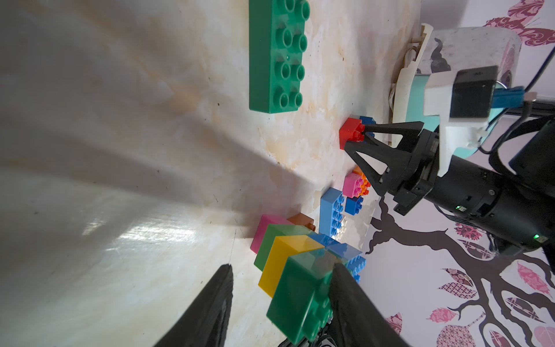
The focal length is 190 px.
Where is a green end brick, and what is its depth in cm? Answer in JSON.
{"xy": [278, 42], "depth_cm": 10.9}
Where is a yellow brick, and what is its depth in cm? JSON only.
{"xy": [288, 246], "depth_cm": 12.1}
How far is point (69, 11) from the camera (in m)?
0.061
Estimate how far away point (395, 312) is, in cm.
66.9
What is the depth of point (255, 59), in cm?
11.6
